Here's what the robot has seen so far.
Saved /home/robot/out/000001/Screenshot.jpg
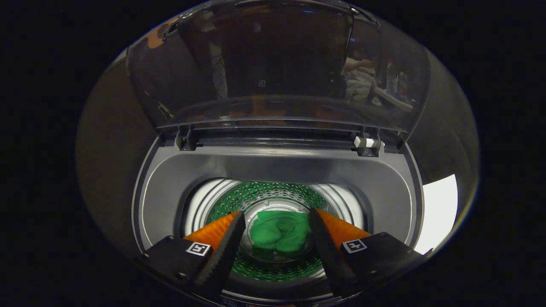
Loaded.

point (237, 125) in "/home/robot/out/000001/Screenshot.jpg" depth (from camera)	15 cm
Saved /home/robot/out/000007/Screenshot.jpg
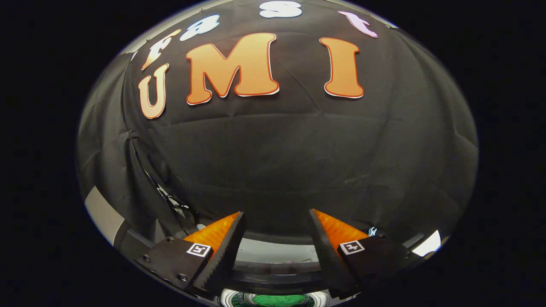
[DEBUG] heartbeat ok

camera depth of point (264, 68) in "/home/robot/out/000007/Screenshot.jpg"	38 cm
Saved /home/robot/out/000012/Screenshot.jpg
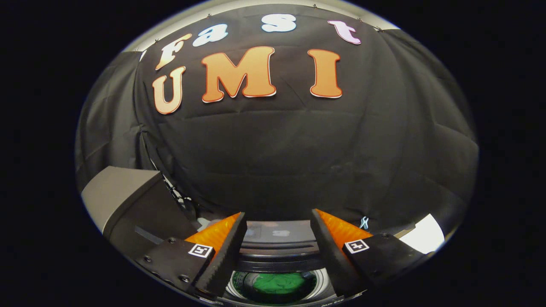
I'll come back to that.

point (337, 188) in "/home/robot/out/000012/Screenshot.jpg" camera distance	80 cm
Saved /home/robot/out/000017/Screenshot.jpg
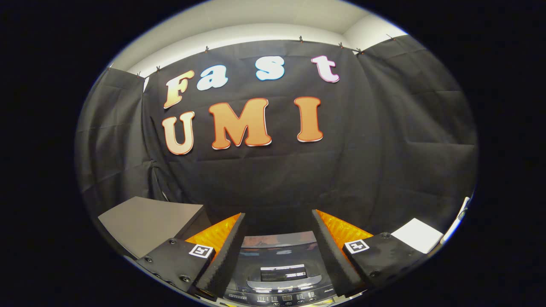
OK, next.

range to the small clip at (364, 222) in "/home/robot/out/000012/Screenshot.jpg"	94 cm
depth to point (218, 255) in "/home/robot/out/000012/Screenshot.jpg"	6 cm
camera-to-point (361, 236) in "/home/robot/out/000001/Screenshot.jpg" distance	8 cm
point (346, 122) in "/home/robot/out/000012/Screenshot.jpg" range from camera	61 cm
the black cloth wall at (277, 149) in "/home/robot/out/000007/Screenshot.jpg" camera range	53 cm
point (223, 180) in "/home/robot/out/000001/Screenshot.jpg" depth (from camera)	20 cm
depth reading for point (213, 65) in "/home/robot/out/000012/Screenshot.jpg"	50 cm
